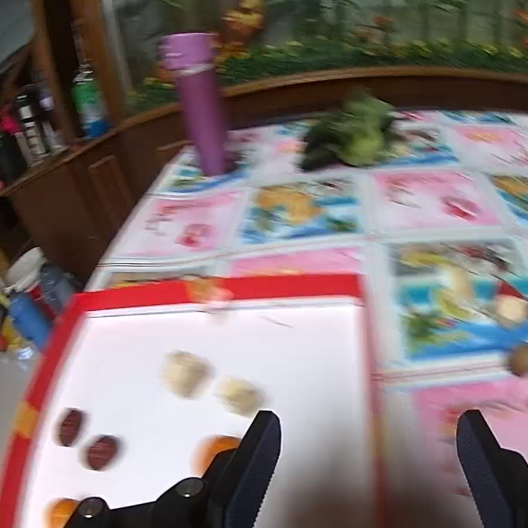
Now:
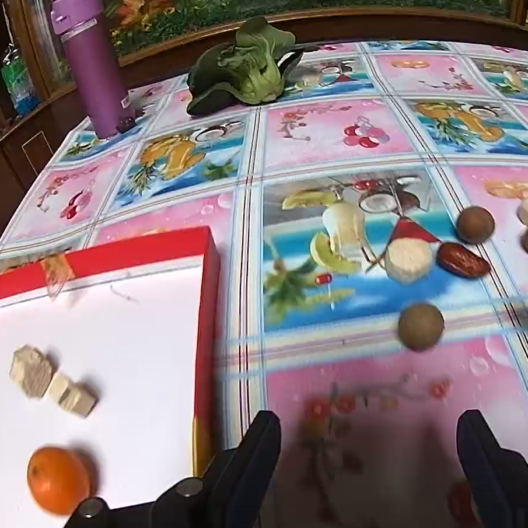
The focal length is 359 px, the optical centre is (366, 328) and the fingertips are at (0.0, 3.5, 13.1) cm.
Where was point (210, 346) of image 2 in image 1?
[368, 366]
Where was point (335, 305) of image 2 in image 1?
[457, 342]
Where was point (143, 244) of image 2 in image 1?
[294, 281]
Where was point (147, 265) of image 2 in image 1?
[298, 298]
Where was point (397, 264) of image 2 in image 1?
[500, 314]
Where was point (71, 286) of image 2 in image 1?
[215, 307]
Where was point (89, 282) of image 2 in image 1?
[238, 305]
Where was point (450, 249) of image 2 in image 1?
out of view
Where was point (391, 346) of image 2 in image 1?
[501, 373]
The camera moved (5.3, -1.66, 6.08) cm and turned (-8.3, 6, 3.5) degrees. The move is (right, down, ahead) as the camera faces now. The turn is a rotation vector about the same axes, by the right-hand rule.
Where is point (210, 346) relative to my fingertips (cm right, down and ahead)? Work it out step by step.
In image 1: (368, 366)
Lens distortion: too large to triangulate
Depth by eye ≈ 16.1 cm
Right of the camera ≈ -7.5 cm
Down from the camera ≈ 0.9 cm
From the fingertips = (right, down, depth) - fingertips = (-7.5, 0.9, 16.1) - (0.0, 3.5, 13.1) = (-7.5, -2.6, 3.0) cm
Between the fingers? no
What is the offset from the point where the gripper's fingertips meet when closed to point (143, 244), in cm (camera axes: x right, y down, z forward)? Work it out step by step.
In image 1: (294, 281)
Lens distortion: too large to triangulate
Depth by eye ≈ 17.3 cm
Right of the camera ≈ -12.8 cm
Down from the camera ≈ -4.8 cm
From the fingertips = (right, down, depth) - fingertips = (-12.8, -4.8, 17.3) - (0.0, 3.5, 13.1) = (-12.8, -8.3, 4.2) cm
Between the fingers? no
